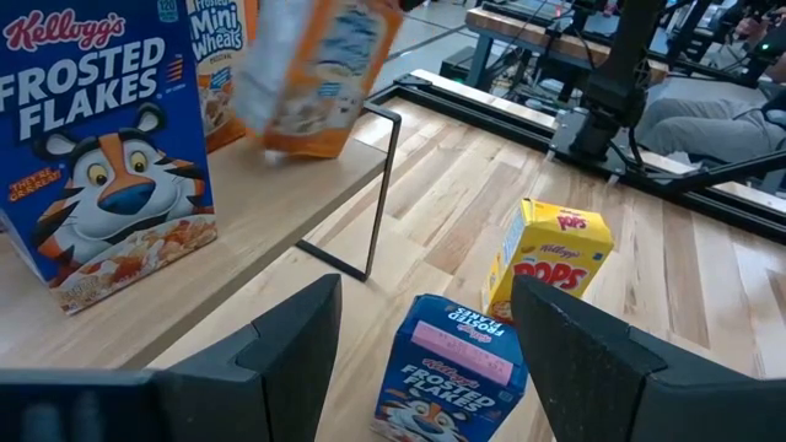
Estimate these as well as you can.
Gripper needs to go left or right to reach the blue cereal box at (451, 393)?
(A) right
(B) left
A

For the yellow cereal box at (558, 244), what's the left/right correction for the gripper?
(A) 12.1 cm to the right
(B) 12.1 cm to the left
A

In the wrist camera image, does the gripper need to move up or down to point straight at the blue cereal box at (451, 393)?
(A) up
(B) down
B

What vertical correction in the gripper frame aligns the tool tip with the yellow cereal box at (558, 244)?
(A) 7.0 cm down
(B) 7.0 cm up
A

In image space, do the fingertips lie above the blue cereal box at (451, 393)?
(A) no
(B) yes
B

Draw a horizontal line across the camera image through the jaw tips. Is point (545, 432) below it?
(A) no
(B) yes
B

